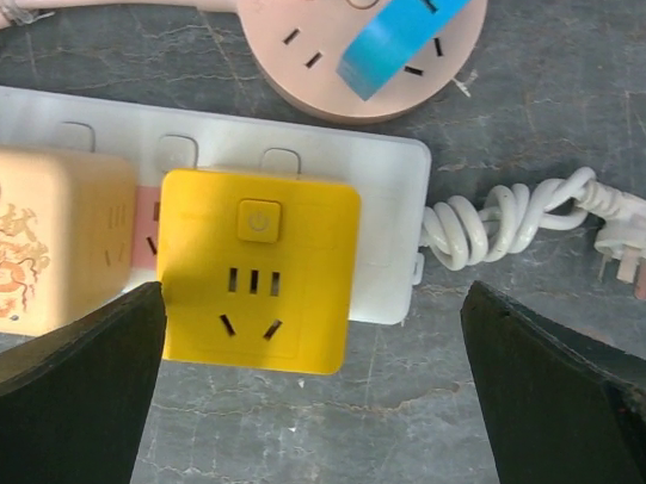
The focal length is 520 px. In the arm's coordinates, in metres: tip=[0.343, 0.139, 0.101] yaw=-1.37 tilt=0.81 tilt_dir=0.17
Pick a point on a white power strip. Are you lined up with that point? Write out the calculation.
White power strip: at (164, 137)
Where the gripper would land if it went straight down: (312, 288)
Error right in the picture: about -0.058 m
Error up in the picture: about 0.051 m
Picture right, in the arm's axes = (cos(yaw), sin(yaw)) = (cos(-1.37), sin(-1.37)) = (0.199, -0.980)
Picture up, in the arm's axes = (-sin(yaw), cos(yaw)) = (0.980, 0.199)
Move = error right * picture right + error up * picture up = -0.058 * (0.199, -0.980) + 0.051 * (0.980, 0.199) = (0.038, 0.067) m
Target = tip + move = (0.343, 0.139) + (0.038, 0.067) = (0.381, 0.206) m
Length of the move = sqrt(0.038^2 + 0.067^2) = 0.077 m
Lined up (within 0.02 m)? 0.077 >= 0.02, so no
